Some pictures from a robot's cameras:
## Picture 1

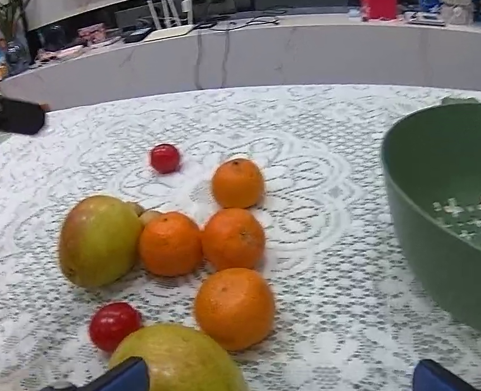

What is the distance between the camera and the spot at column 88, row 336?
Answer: 25.9 cm
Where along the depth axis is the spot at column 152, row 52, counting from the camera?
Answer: 167.8 cm
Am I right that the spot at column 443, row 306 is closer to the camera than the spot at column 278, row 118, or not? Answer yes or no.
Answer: yes
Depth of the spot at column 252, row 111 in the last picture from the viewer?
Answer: 52.9 cm
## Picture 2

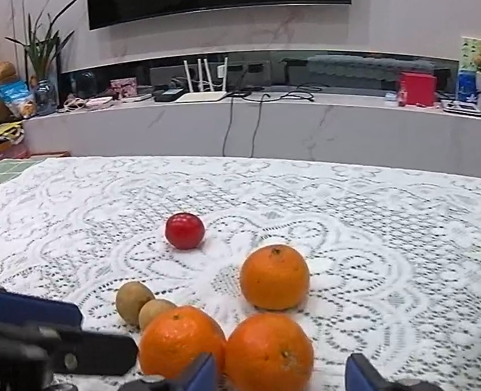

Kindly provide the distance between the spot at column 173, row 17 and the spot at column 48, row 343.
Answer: 193.3 cm
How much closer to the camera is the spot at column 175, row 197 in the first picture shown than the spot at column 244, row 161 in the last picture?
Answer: 17.7 cm
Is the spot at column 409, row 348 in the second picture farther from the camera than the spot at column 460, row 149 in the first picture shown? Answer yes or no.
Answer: no
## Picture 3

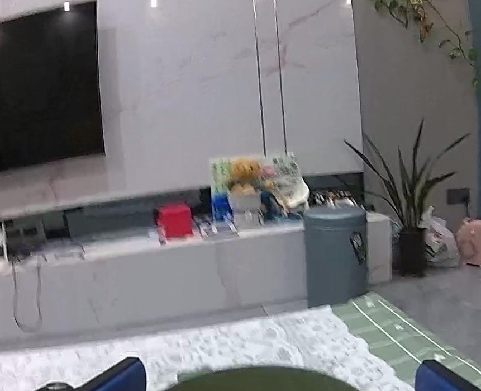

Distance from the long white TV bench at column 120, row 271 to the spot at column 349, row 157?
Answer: 119.4 cm
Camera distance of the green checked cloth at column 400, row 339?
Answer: 51.5 cm
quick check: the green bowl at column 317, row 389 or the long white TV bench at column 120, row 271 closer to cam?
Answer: the green bowl
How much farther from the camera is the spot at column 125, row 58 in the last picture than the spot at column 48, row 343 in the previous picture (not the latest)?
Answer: 163.8 cm
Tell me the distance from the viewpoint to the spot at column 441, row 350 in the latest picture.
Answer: 46.4 cm
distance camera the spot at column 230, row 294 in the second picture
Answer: 27.8 cm
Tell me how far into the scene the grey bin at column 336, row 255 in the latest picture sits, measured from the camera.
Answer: 150.3 cm
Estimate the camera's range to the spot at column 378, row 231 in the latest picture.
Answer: 177.8 cm
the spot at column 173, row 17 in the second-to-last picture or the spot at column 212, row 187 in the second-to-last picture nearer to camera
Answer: the spot at column 212, row 187 in the second-to-last picture
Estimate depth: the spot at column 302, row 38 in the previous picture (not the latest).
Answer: 168.9 cm
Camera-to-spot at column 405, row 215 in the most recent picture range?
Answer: 192.9 cm
